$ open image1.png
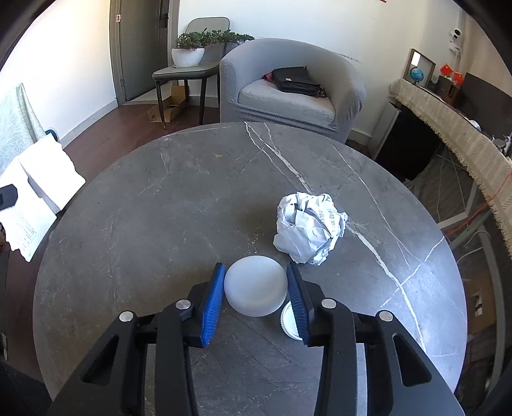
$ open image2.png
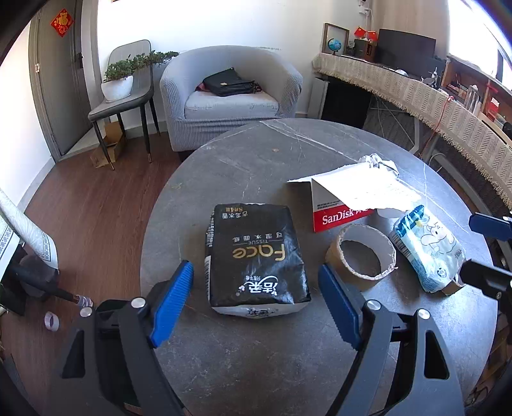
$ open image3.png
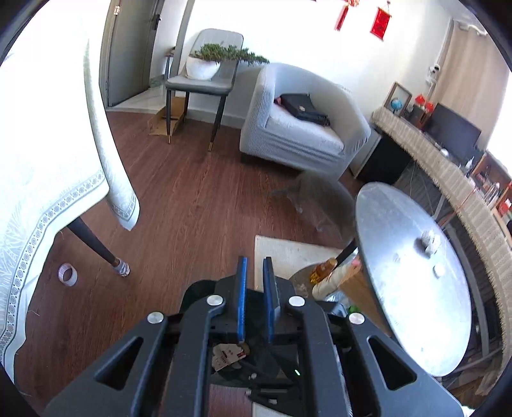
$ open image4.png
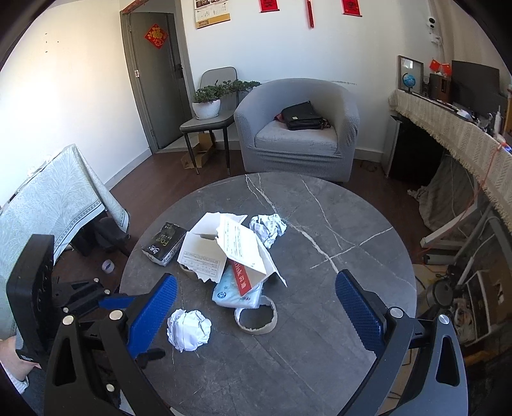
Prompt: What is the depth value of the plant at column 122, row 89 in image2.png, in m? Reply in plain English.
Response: The camera is 0.809 meters from the plant at column 122, row 89 in image2.png.

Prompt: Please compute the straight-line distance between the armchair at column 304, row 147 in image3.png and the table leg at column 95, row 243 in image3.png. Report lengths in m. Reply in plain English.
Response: 1.054 meters

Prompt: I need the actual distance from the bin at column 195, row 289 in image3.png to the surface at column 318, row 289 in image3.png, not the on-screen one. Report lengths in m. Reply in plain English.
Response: It's about 0.387 meters.

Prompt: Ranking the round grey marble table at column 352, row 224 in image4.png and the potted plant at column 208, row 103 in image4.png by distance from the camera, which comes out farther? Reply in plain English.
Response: The potted plant lies farther out.

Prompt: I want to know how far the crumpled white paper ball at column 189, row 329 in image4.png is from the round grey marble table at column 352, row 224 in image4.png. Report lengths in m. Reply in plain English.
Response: It comes to 0.295 meters.

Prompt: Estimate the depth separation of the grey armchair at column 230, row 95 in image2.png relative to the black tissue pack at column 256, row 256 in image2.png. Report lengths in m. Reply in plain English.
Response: Looks like 0.828 meters.

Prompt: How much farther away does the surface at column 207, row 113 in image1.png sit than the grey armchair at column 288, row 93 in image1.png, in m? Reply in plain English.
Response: It's 0.531 meters farther away.

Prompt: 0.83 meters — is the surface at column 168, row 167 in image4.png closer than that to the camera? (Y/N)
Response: N.

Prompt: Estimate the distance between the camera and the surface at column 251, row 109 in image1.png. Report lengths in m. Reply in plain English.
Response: Somewhere near 0.859 meters.

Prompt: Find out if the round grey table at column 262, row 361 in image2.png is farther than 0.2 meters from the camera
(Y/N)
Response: N.

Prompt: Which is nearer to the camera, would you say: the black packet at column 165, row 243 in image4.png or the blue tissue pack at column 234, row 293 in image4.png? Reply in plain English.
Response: The blue tissue pack is closer.

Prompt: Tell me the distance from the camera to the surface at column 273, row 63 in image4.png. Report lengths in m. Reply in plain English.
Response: About 1.196 meters.

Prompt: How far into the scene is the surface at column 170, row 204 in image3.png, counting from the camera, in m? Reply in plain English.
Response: That's 0.859 meters.

